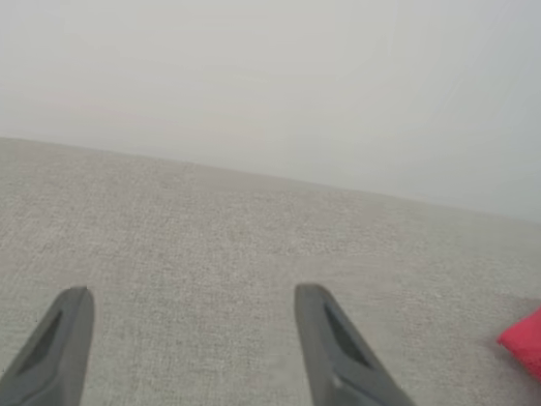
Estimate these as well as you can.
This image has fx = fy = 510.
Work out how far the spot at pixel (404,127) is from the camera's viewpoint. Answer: 666 mm.
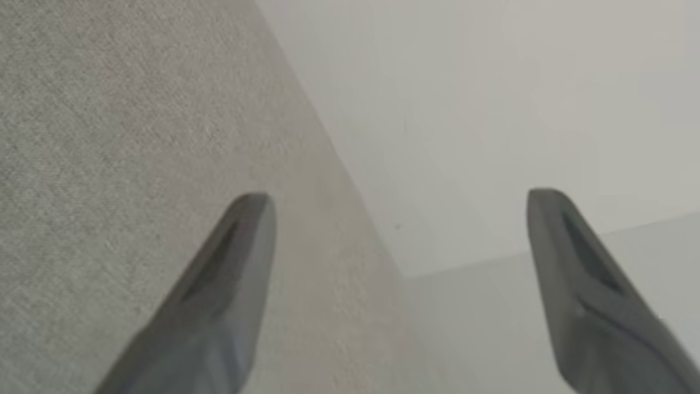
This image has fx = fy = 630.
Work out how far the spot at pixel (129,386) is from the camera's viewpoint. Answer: 74 mm.
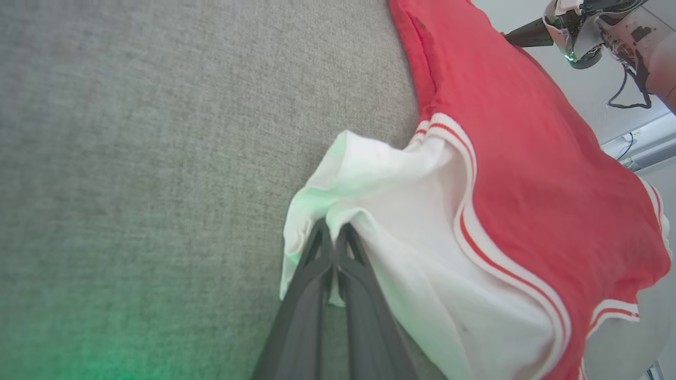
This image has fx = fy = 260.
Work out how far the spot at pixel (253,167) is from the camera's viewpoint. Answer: 87 mm.
